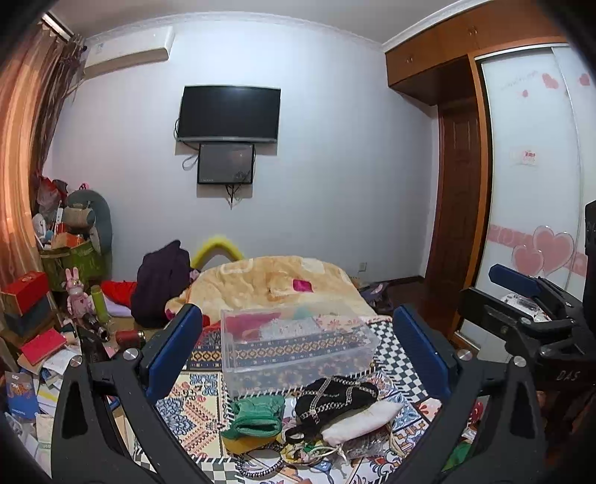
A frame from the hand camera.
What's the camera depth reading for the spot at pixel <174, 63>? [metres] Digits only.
1.2
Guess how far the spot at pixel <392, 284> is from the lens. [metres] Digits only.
2.3
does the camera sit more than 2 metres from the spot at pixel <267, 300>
No
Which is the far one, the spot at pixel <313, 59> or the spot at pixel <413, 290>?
spot at pixel <413, 290>
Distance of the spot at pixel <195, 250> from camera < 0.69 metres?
No
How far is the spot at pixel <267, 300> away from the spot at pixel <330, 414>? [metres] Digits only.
0.7
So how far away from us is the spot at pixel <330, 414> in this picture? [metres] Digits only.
0.2
